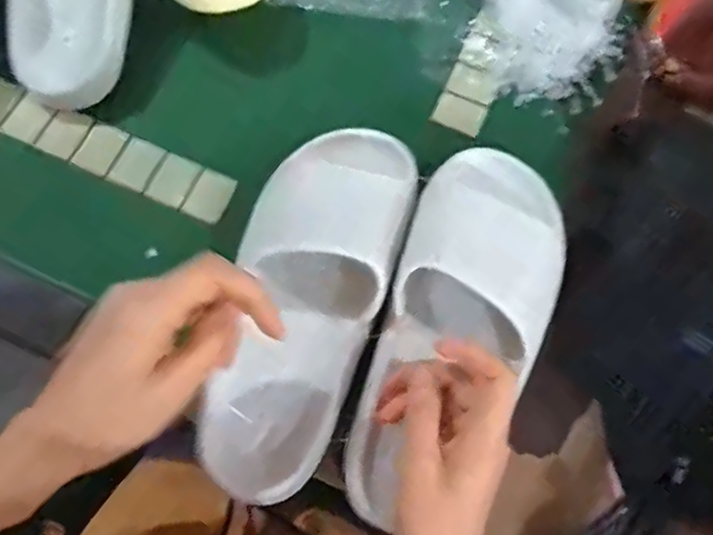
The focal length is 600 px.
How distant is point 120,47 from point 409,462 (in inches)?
14.51

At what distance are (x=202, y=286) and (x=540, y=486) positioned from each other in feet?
0.890

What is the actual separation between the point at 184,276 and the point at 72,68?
10.39 inches

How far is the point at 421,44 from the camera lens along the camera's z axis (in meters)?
0.493

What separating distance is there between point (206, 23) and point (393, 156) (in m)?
0.178

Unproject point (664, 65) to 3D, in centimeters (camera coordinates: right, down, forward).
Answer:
(24.9, -16.3, 48.2)

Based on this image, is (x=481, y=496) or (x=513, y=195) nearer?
(x=481, y=496)

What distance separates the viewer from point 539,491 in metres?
0.406

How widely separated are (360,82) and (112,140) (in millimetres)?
200

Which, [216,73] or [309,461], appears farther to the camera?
[216,73]

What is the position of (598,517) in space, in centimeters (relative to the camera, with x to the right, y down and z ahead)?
(15.6, 16.1, 38.7)

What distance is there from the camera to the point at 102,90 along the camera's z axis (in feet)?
1.515

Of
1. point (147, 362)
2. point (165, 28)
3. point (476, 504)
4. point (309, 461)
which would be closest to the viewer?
point (147, 362)

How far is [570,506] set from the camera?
1.294ft

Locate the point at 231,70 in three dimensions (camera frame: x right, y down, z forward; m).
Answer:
(-0.099, -0.157, 0.475)

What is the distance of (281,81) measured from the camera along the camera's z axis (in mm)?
485

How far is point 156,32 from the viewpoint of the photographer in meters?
0.456

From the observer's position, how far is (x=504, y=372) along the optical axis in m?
0.327

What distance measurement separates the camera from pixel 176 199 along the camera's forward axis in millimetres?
446

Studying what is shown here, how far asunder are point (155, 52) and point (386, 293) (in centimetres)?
26.2

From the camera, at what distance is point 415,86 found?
1.598ft

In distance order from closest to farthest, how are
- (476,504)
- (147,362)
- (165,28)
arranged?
1. (147,362)
2. (476,504)
3. (165,28)
